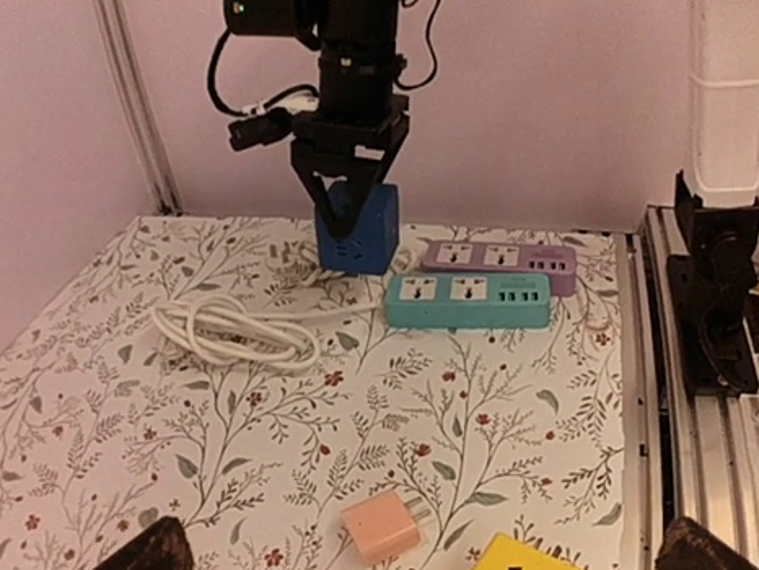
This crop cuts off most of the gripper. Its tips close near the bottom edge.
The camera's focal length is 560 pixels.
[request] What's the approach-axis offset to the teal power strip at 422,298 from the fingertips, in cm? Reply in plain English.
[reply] Moving straight along its axis, the tool tip reaches the level of the teal power strip at 422,298 after 40.9cm.
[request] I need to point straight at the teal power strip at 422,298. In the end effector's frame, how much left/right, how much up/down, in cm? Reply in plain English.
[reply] To line the gripper up with the teal power strip at 422,298 in its own frame, it should move 0.2cm to the left and 15.7cm down.
